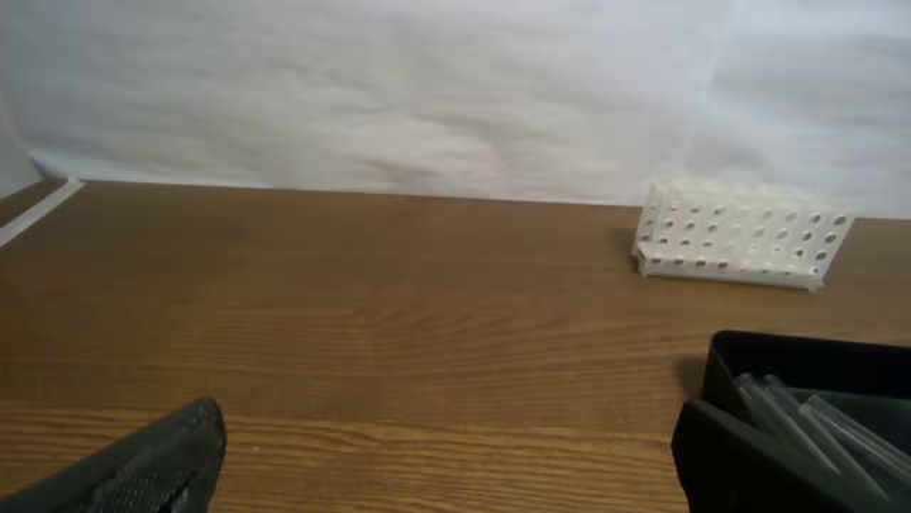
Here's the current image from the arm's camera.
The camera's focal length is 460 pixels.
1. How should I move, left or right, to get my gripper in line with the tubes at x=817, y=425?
right
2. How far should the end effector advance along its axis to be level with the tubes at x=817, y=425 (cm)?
15.9 cm
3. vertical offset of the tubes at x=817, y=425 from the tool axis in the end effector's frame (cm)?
down: 16.1 cm
